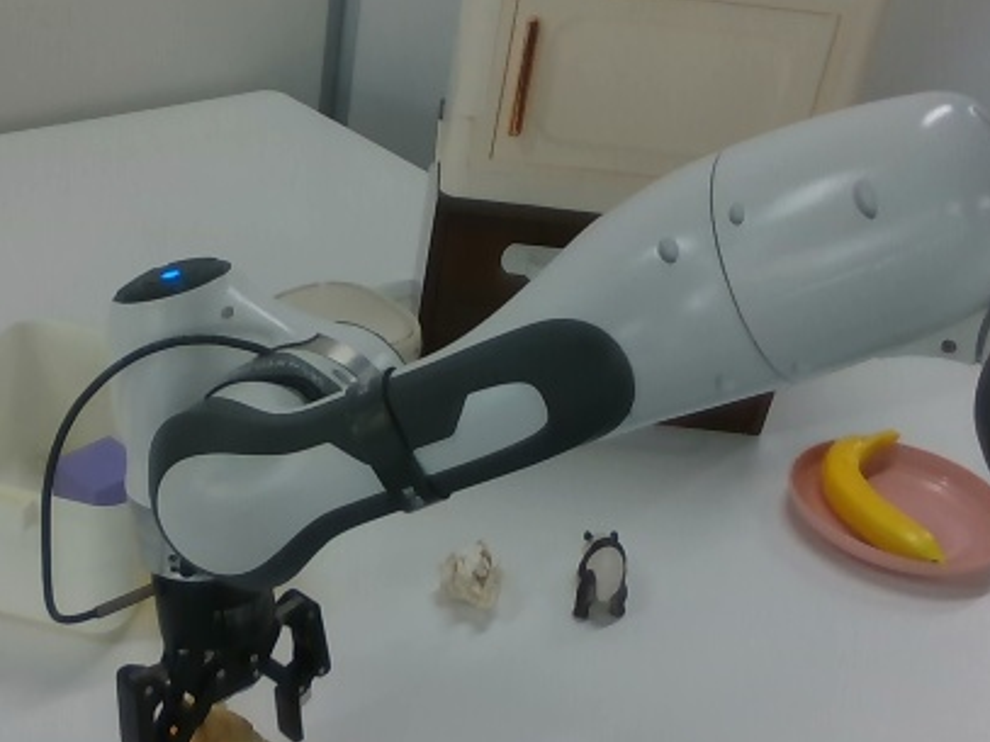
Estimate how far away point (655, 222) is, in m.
0.647
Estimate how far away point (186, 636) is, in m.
0.901
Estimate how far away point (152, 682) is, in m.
0.905
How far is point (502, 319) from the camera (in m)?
0.664
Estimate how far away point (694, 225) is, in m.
0.634
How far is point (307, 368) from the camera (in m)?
0.768
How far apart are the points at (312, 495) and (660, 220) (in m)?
0.202
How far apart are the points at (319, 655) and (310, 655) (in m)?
0.006
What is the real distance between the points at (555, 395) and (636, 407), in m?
0.037
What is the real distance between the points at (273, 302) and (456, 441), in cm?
18.4
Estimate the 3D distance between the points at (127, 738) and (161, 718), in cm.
2.6
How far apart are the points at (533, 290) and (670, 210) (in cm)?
6.8
